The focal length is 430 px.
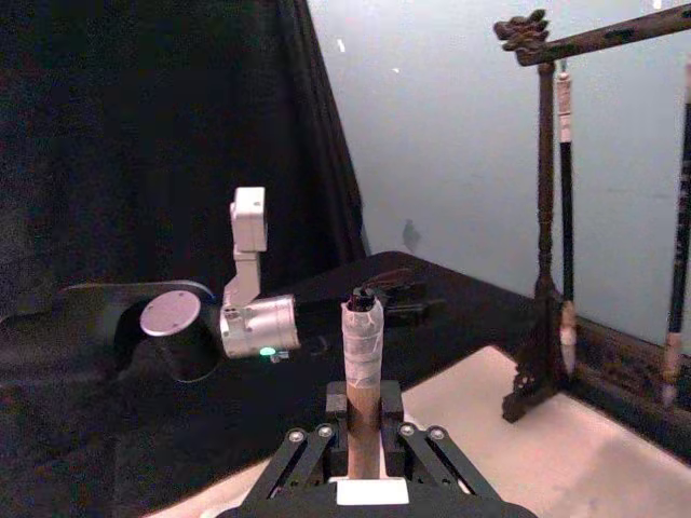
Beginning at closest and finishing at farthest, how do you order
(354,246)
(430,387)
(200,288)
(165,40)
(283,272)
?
(200,288), (430,387), (165,40), (283,272), (354,246)

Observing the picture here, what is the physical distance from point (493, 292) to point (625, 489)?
14.84 inches

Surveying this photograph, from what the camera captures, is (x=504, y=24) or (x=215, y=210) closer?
(x=504, y=24)

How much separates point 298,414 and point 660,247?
0.451 m

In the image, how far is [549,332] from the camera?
0.413m

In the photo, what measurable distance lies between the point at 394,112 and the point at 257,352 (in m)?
0.570

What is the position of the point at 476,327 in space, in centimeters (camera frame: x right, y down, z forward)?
(19.1, 9.8, 60.7)

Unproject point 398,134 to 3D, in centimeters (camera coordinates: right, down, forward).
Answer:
(10.9, -24.4, 82.8)

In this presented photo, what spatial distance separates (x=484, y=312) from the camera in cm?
64.0

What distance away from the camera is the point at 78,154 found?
2.545 ft

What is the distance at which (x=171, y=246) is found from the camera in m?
0.885

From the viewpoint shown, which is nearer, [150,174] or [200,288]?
[200,288]

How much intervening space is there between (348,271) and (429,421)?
50.1 centimetres

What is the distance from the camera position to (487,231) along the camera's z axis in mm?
702

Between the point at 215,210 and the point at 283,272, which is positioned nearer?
the point at 215,210

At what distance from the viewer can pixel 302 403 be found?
0.525 meters

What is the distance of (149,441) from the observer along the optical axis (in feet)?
1.693

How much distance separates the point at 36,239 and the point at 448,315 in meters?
0.732

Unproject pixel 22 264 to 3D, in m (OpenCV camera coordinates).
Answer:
(-0.573, 0.010, 0.752)

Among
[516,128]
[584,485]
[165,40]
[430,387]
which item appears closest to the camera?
[584,485]

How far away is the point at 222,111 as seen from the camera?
2.969 ft

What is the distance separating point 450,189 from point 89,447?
2.790 ft

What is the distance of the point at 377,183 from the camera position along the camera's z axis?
965 millimetres
